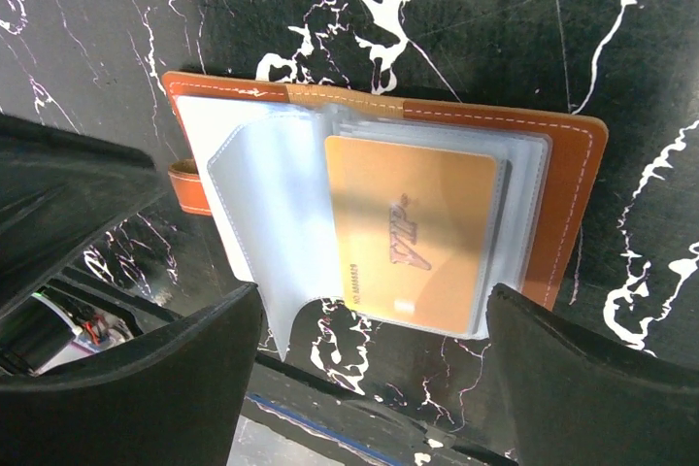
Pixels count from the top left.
For the next grasp on the tan credit card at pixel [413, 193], shift left or shift right? right
